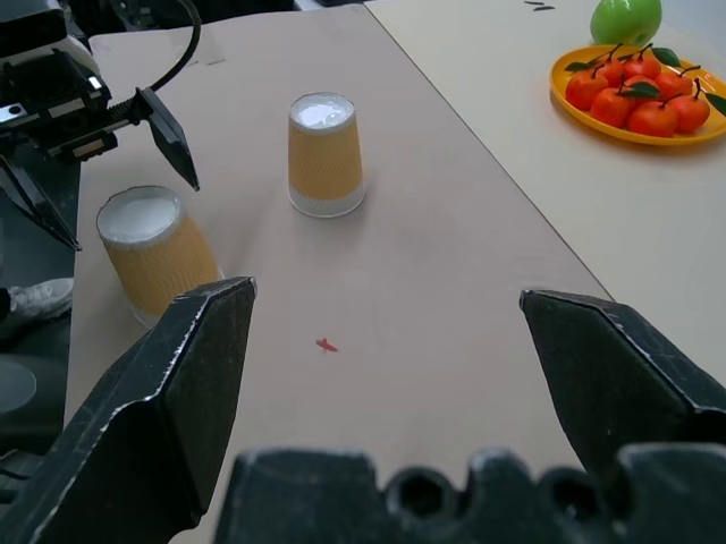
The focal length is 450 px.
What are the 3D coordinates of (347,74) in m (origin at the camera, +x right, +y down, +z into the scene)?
(-0.012, -0.243, 0.554)

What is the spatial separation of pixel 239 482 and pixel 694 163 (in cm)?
54.4

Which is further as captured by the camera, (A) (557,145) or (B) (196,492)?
(A) (557,145)

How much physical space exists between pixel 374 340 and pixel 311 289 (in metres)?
0.07

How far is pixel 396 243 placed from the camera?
37.7cm

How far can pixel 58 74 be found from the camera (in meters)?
0.26

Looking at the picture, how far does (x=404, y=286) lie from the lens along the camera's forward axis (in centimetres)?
34.9

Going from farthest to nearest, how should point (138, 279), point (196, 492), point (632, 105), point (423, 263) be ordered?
point (632, 105), point (423, 263), point (138, 279), point (196, 492)

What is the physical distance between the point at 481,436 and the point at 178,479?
248 mm

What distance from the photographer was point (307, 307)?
33.6 cm

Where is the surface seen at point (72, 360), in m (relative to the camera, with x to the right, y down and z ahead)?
(-0.195, 0.062, 0.304)

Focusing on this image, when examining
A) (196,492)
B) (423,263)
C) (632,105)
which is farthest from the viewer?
(632,105)

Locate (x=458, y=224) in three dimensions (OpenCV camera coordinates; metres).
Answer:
(0.088, -0.040, 0.392)

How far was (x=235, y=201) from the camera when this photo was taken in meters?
0.40

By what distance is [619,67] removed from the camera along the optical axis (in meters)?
0.49

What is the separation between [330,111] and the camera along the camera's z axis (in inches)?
13.60

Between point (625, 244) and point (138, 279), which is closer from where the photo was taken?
point (138, 279)

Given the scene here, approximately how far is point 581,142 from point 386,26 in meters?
0.34

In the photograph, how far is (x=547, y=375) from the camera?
94 millimetres

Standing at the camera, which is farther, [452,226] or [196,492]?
[452,226]

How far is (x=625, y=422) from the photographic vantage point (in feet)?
0.22

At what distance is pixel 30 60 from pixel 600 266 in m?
0.41

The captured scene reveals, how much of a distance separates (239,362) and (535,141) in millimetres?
458
